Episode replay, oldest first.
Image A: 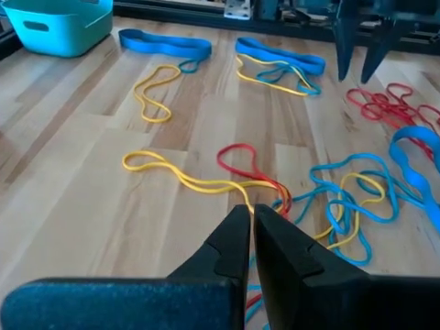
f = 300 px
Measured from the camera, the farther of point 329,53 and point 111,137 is point 329,53.
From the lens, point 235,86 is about 40.1 cm away.
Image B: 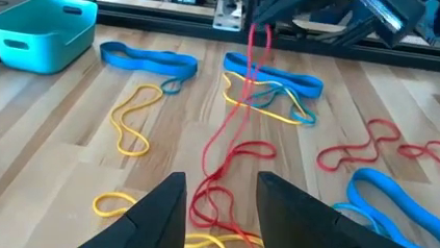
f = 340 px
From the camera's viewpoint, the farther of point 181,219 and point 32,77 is point 32,77.
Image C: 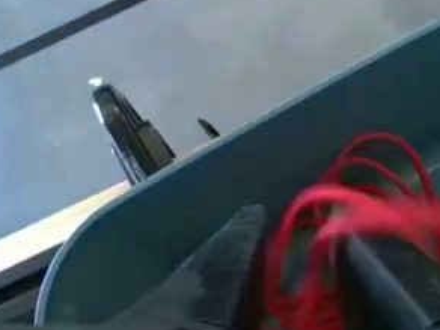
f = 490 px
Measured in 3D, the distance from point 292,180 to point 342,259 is 5.8 cm.
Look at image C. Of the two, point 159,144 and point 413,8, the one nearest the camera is point 159,144.
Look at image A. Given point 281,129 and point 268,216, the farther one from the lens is point 281,129.
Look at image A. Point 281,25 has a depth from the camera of 56.0 cm.
